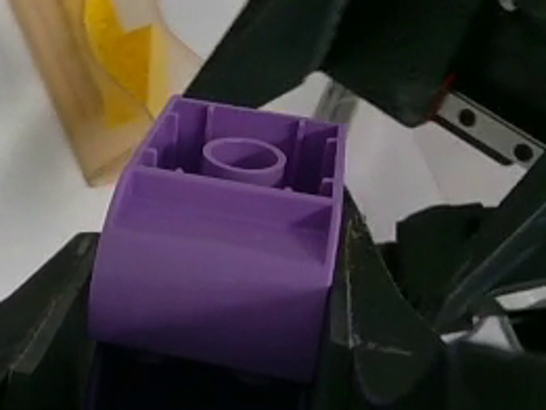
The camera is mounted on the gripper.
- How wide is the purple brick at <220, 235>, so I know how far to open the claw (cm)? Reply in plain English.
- Looks like 3.2 centimetres.
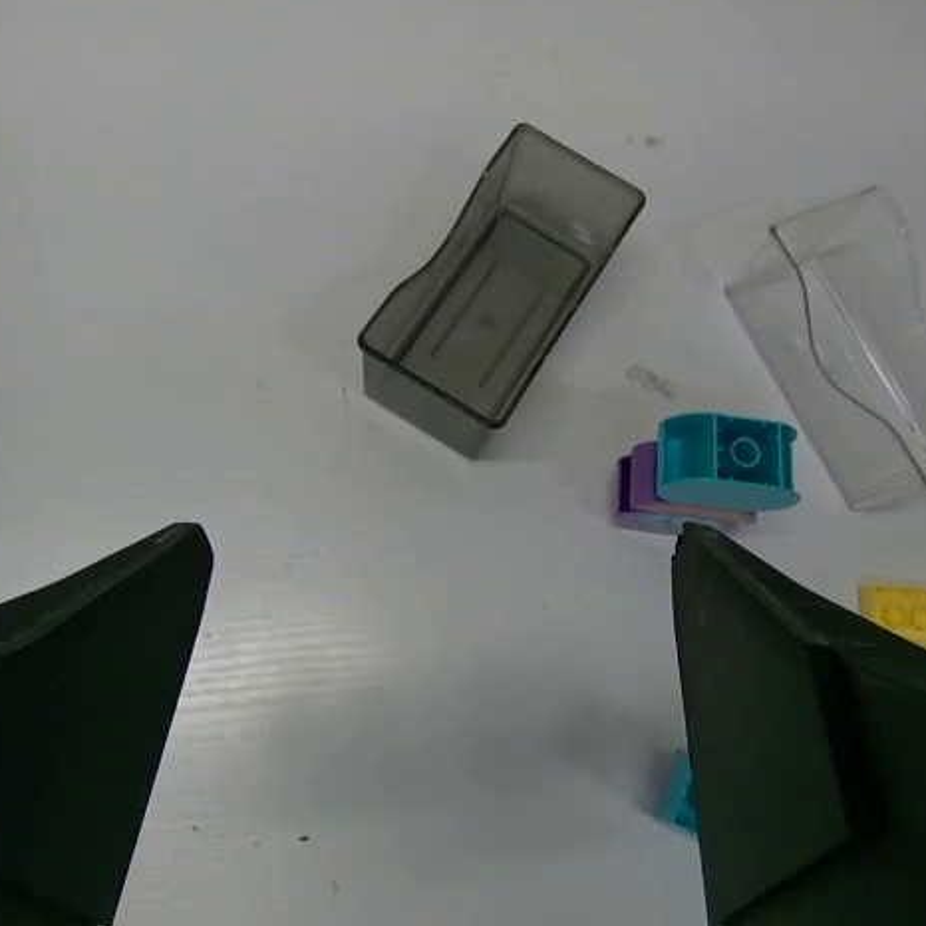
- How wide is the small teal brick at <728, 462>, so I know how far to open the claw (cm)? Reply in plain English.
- Looks like 5.7 centimetres.
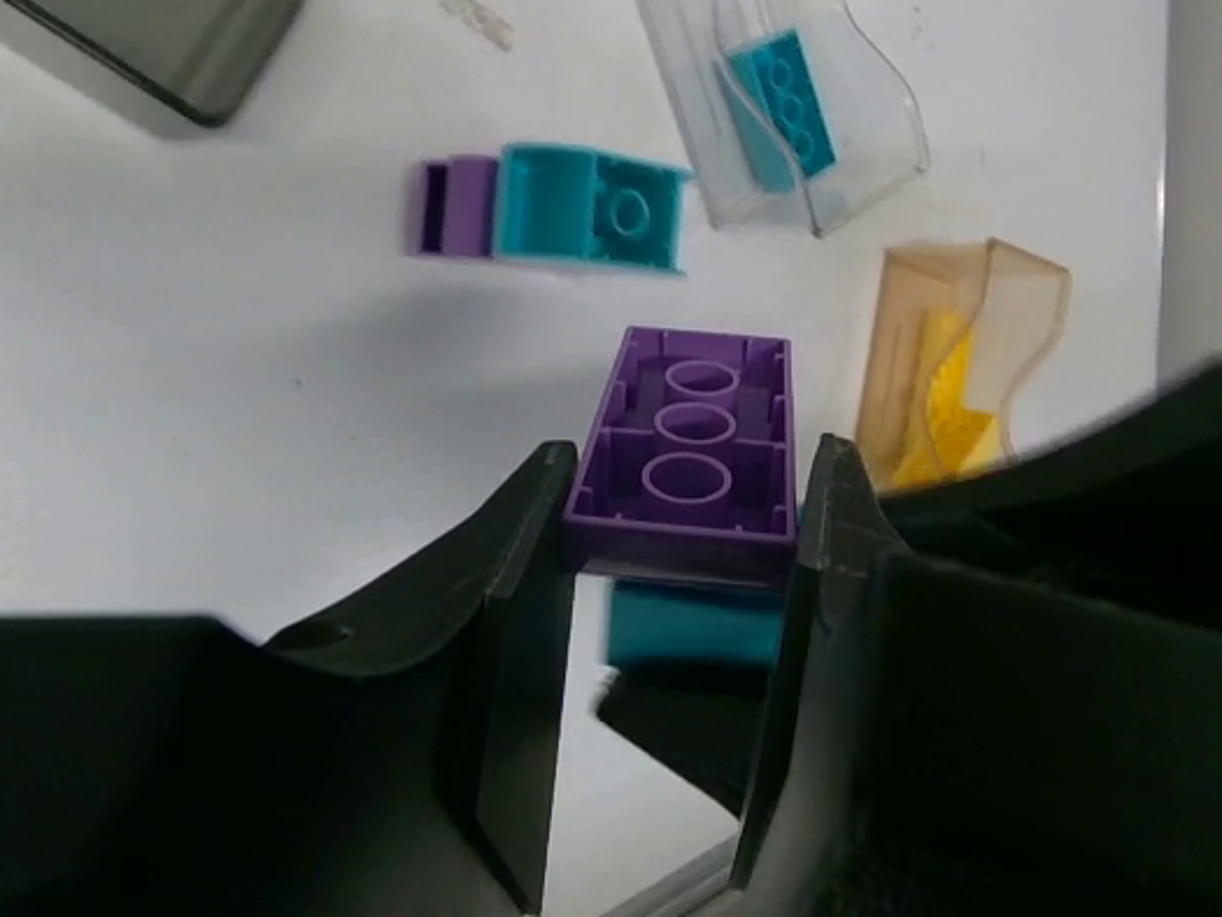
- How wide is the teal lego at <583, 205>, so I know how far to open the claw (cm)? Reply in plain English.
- Looks like 3.1 centimetres.
